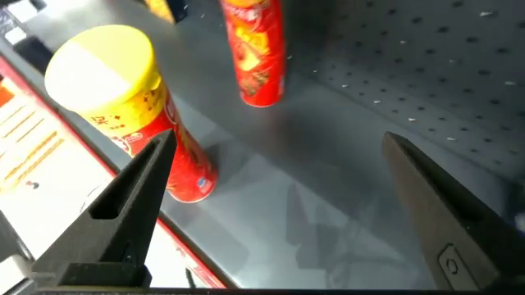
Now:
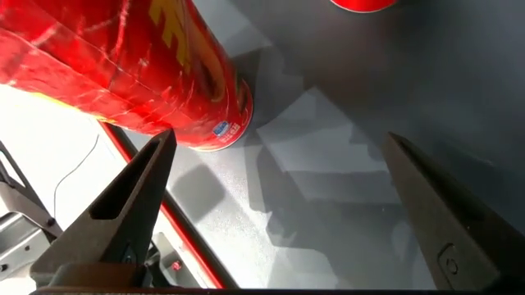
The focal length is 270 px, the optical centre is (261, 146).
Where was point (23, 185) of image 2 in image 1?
[31, 259]
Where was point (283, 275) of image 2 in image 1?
[240, 252]
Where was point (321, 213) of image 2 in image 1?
[258, 211]
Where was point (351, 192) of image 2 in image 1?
[273, 197]
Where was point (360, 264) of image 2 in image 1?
[283, 235]
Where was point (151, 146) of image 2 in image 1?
on the gripper
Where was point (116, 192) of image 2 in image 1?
on the gripper
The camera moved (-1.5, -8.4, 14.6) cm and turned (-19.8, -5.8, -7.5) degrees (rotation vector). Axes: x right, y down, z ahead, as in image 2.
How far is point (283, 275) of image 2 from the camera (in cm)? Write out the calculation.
In image 1: (240, 252)
Lens distortion: small
With the camera's turn undone = (240, 252) rotated by (19.8, 5.8, 7.5) degrees = (261, 152)
Disparity in y = 152 - 275 = -123 px
Pixels from centre = 152 - 146 = 6 px
Depth = (focal length * move down - pixels from centre * move ahead) / disparity = (270 * (-8.4) - 6 * 14.6) / (-123) = (-2268 - 87.6) / (-123) = -2355.6 / (-123) = 19.2 cm
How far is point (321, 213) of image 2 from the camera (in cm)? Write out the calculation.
In image 1: (258, 211)
Lens distortion: small
With the camera's turn undone = (258, 211) rotated by (19.8, 5.8, 7.5) degrees = (283, 117)
Disparity in y = 117 - 213 = -96 px
Pixels from centre = 117 - 146 = -29 px
Depth = (focal length * move down - pixels from centre * move ahead) / disparity = (270 * (-8.4) - (-29) * 14.6) / (-96) = (-2268 - (-423.4)) / (-96) = -1844.6 / (-96) = 19.2 cm
